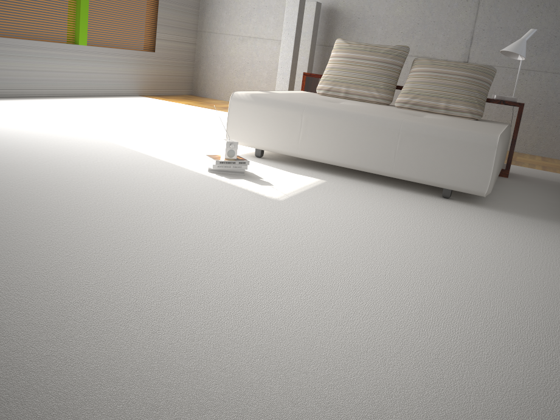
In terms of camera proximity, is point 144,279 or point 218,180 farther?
point 218,180

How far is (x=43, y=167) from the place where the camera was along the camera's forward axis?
333 cm

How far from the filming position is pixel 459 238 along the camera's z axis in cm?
299

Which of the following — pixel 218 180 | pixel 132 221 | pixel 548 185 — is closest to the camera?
pixel 132 221

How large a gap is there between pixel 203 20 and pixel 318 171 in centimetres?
564

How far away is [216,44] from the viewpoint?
8.85m

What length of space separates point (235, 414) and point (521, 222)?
9.19 feet

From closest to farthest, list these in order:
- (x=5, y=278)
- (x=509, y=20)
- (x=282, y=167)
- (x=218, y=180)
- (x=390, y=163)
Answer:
(x=5, y=278) < (x=218, y=180) < (x=390, y=163) < (x=282, y=167) < (x=509, y=20)

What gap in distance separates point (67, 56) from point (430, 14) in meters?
4.87

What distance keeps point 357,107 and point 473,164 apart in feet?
3.85

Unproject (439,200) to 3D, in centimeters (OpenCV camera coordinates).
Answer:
(113, -7, 382)

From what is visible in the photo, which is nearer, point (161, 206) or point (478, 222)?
point (161, 206)

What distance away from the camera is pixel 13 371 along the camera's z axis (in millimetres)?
1388

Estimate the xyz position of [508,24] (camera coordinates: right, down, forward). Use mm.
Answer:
(3018, -2453, 6932)

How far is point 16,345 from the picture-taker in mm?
1497

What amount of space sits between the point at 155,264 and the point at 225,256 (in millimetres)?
314

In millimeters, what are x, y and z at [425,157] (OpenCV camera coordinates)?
(1042, -375, 3831)

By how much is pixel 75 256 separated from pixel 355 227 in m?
1.47

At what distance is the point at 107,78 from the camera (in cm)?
737

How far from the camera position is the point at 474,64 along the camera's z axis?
500cm

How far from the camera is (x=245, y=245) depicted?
2459 millimetres

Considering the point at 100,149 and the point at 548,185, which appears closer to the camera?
the point at 100,149

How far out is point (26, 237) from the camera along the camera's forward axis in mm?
2230
